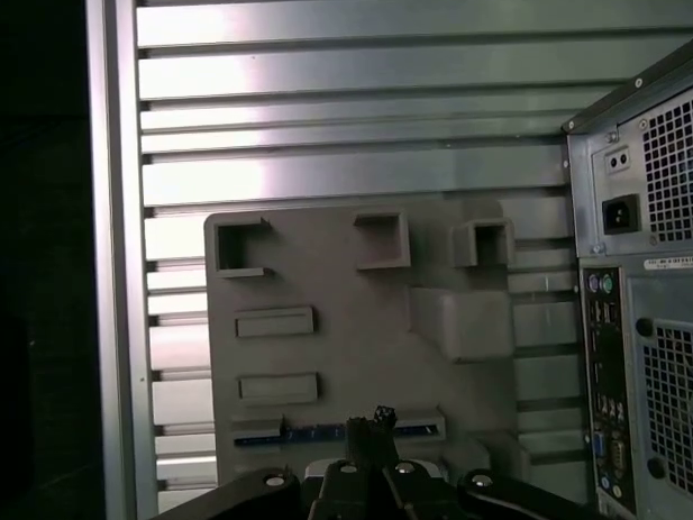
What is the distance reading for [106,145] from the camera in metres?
0.322

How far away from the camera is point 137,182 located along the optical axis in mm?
324

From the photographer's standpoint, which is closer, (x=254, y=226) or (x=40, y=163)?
(x=254, y=226)

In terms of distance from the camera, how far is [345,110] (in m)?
0.332

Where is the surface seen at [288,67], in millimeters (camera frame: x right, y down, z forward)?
(-44, -144, 331)

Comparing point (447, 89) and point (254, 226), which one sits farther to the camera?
point (447, 89)

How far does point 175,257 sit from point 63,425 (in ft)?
3.456

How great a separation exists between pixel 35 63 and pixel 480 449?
1340mm

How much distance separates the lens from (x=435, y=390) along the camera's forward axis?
320 mm

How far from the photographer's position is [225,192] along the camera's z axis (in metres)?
0.327

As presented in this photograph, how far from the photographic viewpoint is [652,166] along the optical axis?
10.62 inches

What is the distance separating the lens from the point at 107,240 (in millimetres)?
320

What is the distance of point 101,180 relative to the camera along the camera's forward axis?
0.321m

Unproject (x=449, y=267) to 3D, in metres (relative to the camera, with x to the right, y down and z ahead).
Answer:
(0.075, 0.006, 0.324)

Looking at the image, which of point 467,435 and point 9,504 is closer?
point 467,435

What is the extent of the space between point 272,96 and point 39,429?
1.178m

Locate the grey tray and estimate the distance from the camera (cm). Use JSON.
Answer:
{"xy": [342, 280], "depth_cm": 32.0}

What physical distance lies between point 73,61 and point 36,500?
1.103m
